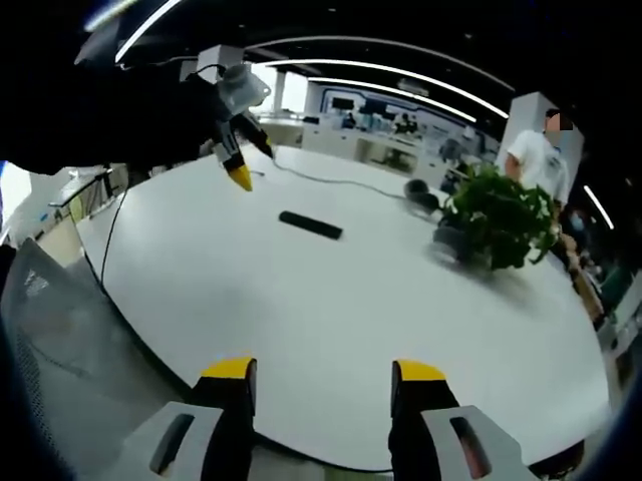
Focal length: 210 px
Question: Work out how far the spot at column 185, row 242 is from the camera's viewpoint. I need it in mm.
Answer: 376 millimeters from the camera.

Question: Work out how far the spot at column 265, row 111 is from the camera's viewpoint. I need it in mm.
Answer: 3809 millimeters from the camera.

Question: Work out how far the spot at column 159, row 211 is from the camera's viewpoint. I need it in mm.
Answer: 451 millimeters from the camera.

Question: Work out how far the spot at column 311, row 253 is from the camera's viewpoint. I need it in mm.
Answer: 408 millimeters from the camera.

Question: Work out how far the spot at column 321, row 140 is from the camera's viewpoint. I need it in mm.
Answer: 2475 millimeters from the camera.

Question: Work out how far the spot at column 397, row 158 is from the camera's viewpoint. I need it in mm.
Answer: 3047 millimeters from the camera.

